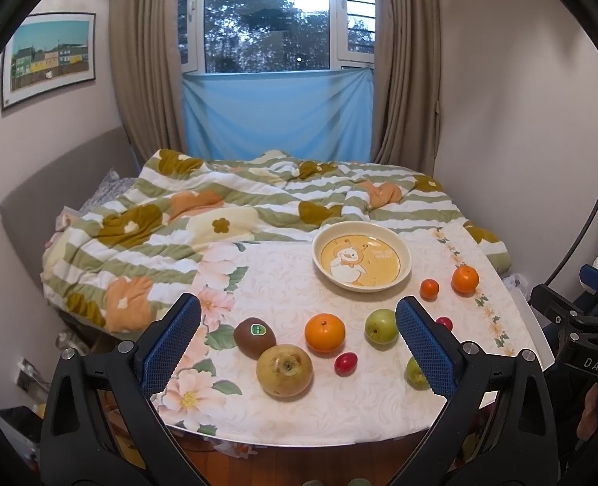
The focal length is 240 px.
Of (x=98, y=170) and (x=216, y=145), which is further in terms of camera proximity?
(x=216, y=145)

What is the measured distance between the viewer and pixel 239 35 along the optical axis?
109.1 centimetres

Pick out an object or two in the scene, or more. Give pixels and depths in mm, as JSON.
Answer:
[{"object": "table", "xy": [301, 430], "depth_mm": 232}, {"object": "yellow pear", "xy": [284, 371], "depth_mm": 253}, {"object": "cream plate", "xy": [405, 270], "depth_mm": 410}, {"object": "striped floral quilt", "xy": [223, 209], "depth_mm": 905}, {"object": "kiwi", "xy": [255, 337], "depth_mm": 307}]

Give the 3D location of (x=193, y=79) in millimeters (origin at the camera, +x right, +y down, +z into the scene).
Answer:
(-721, -1096, 1234)

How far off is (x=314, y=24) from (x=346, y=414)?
1.818 metres

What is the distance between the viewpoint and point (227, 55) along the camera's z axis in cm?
117.5

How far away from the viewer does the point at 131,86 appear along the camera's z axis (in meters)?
1.033

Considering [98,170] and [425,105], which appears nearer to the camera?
[98,170]

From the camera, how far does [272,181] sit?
3.810 feet

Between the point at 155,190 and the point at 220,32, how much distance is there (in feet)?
3.774

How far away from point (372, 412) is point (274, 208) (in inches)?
31.57

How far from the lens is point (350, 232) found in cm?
53.1

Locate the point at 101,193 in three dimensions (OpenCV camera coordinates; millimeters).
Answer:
(-1079, -247, 959)

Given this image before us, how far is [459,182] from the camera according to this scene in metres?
1.115

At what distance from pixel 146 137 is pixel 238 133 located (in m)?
0.662

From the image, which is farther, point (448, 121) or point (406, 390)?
point (448, 121)

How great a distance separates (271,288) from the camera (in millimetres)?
427

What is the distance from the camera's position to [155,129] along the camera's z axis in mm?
1225
